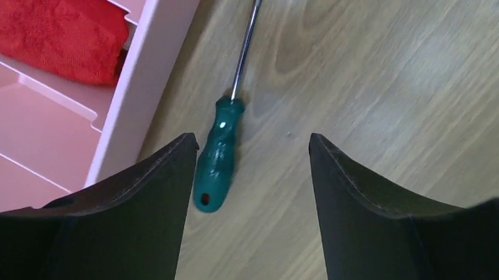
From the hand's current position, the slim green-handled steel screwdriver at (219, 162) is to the left.
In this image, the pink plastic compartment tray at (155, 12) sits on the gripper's left.
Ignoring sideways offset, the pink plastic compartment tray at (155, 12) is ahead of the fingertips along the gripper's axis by 1.2 inches.
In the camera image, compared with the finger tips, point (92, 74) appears higher.
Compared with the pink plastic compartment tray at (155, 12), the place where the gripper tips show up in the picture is lower.
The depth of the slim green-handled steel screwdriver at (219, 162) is 8.7 inches.
